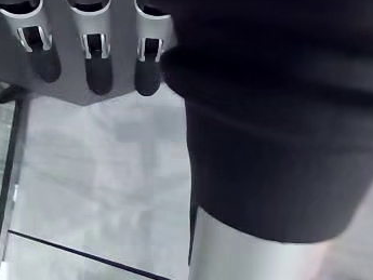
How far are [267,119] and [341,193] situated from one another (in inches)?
1.06

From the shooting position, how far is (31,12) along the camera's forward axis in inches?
4.52

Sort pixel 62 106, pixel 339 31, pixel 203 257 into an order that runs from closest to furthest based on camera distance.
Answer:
pixel 339 31 → pixel 203 257 → pixel 62 106

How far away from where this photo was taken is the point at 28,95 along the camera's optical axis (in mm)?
669

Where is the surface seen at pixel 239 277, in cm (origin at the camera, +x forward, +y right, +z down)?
(8.1, 1.3, 3.3)

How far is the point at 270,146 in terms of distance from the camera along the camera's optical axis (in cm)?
6.6

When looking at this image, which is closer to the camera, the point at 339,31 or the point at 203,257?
the point at 339,31

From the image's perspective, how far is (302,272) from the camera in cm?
8.5

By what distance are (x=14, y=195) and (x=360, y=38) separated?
694mm

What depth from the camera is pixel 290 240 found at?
0.077 m

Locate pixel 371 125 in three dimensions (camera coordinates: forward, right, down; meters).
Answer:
(0.063, 0.034, -0.003)

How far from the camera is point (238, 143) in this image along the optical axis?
0.225ft

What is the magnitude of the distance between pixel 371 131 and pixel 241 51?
0.093 feet

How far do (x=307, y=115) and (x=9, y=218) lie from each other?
2.275ft

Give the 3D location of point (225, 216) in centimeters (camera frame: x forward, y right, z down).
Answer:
(7.7, 0.9, 1.8)

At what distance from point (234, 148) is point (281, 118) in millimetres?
12

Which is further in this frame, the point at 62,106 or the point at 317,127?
the point at 62,106

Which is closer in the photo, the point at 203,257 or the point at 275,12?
the point at 275,12

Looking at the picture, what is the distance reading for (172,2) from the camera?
0.068 meters

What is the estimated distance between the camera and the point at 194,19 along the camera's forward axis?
2.66 inches

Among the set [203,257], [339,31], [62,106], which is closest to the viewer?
[339,31]

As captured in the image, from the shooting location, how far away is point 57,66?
15.4 cm
